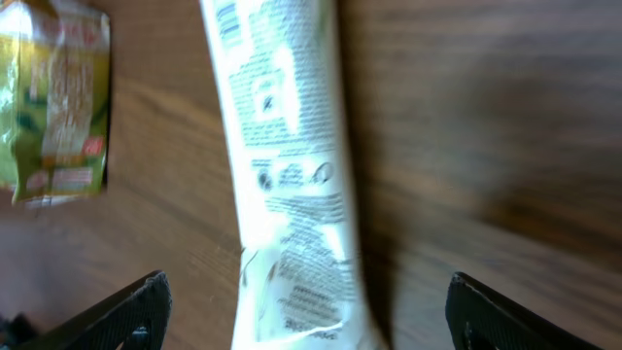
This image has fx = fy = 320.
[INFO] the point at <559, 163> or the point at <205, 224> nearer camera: the point at <559, 163>
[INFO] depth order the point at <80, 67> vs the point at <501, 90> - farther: the point at <80, 67>
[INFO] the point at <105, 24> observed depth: 21.4 centimeters
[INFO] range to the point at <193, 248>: 20.7 centimeters
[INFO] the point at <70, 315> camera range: 33.9 centimeters
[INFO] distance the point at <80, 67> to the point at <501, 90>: 23.9 centimeters
